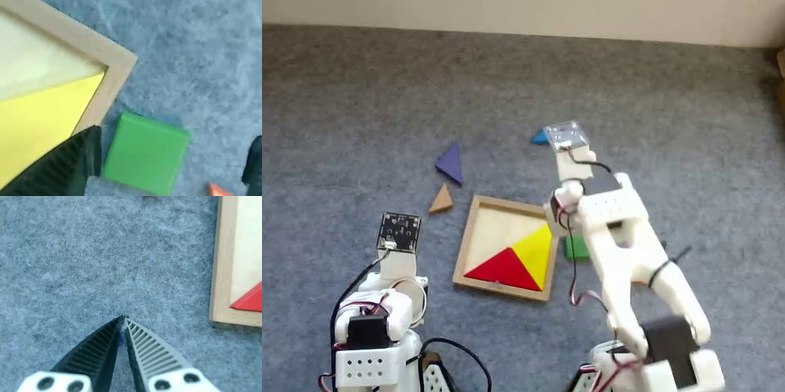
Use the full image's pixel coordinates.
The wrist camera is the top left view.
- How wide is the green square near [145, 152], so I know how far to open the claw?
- I'd put it at 36mm.
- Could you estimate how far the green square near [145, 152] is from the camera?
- I'd estimate 152mm.
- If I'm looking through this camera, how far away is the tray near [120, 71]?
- Estimated at 145mm.
